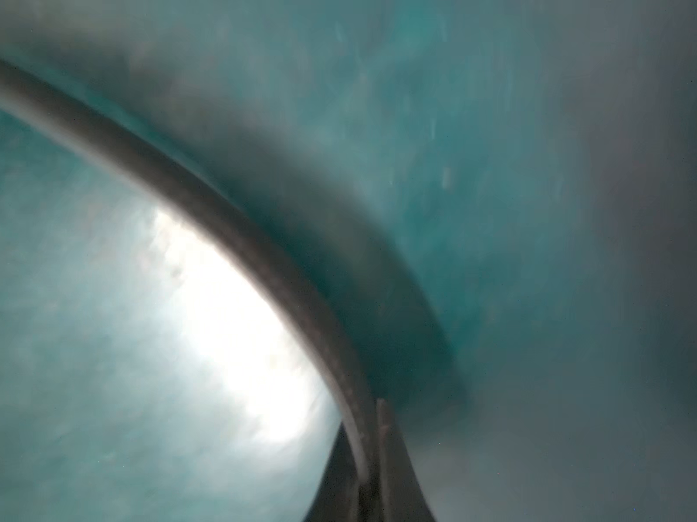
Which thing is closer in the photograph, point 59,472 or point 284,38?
point 284,38

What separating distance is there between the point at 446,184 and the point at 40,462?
0.155 metres

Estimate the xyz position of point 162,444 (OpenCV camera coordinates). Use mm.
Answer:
(-60, 55, 96)

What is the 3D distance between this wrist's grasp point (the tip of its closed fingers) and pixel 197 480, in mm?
56

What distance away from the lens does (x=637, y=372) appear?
0.090 meters

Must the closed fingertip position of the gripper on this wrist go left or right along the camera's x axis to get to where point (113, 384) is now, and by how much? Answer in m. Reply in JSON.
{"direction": "left", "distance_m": 0.076}

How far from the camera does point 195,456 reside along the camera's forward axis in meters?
0.097

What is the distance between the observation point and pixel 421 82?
82mm

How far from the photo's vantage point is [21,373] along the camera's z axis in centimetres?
9.3

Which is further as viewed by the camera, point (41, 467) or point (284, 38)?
point (41, 467)

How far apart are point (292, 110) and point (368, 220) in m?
0.036

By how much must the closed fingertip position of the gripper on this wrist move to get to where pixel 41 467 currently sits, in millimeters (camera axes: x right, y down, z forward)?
(-104, 13, 3)

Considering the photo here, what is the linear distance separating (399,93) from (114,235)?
3.46 inches

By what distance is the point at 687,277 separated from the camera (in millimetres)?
85

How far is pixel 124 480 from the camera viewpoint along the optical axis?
0.324 feet

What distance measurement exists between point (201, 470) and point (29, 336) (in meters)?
0.065

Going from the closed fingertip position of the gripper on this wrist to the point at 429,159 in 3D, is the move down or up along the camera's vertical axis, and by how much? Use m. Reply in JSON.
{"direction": "up", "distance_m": 0.078}

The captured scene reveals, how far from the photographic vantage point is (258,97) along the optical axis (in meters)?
0.081

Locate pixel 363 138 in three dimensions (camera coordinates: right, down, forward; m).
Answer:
(0.005, -0.033, 0.085)

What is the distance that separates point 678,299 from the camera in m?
0.086

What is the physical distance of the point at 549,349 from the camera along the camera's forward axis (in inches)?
3.63

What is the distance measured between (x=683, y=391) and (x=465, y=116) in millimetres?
105

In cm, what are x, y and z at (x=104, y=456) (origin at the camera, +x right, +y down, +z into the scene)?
(-7.9, 5.9, 9.7)
